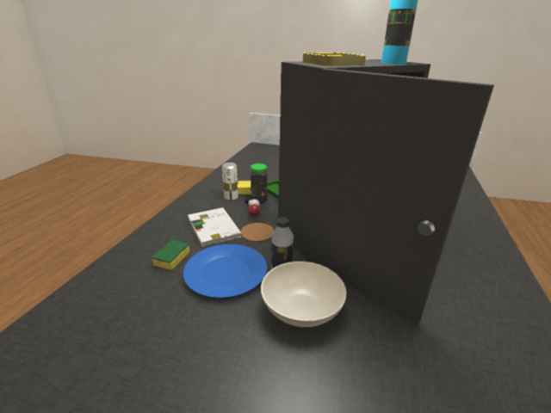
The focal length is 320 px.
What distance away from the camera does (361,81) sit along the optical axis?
0.607 meters

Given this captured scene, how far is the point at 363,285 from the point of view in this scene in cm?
76.9

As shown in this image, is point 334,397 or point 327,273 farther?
point 327,273

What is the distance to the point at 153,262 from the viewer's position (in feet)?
2.830

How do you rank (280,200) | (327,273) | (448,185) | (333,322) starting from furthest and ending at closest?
(280,200), (327,273), (333,322), (448,185)

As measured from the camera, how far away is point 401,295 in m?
0.701

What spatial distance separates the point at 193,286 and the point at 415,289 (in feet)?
1.638

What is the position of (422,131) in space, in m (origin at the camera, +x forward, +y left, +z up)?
(0.557, -0.252, 0.129)

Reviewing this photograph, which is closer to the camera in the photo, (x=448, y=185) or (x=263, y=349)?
(x=448, y=185)

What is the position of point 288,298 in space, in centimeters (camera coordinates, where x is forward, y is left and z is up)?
(76.1, -3.1, -21.7)

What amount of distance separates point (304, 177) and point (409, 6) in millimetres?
447

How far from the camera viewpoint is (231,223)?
103.8 cm

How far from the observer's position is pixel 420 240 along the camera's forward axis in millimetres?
626

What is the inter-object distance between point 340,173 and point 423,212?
0.189 m

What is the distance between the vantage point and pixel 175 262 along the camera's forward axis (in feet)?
2.827

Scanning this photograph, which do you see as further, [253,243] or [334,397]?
[253,243]

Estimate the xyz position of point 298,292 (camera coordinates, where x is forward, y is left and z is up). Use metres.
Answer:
(0.778, -0.055, -0.208)

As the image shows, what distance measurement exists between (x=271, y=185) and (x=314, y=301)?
662 millimetres

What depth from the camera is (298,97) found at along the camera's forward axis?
765 millimetres

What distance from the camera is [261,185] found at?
45.33 inches

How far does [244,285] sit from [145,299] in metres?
0.230

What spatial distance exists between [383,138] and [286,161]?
0.323 m

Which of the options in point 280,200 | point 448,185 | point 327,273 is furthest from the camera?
point 280,200
